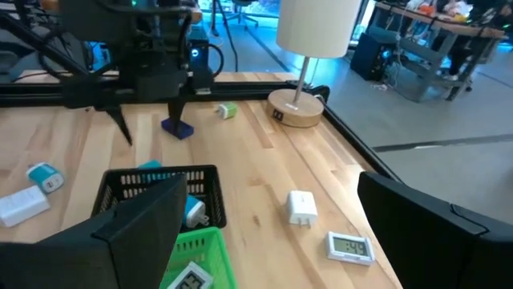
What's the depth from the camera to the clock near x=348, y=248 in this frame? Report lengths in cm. Its depth is about 35.9 centimeters.
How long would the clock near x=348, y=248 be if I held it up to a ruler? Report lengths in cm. I'd put the clock near x=348, y=248 at 6.5 centimeters.
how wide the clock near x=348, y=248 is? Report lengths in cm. Approximately 3.6 centimeters.
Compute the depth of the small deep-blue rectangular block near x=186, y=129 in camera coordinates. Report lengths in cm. Looks like 53.2 centimeters.
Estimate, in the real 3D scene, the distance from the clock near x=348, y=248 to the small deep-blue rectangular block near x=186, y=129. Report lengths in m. Roughly 0.362 meters.
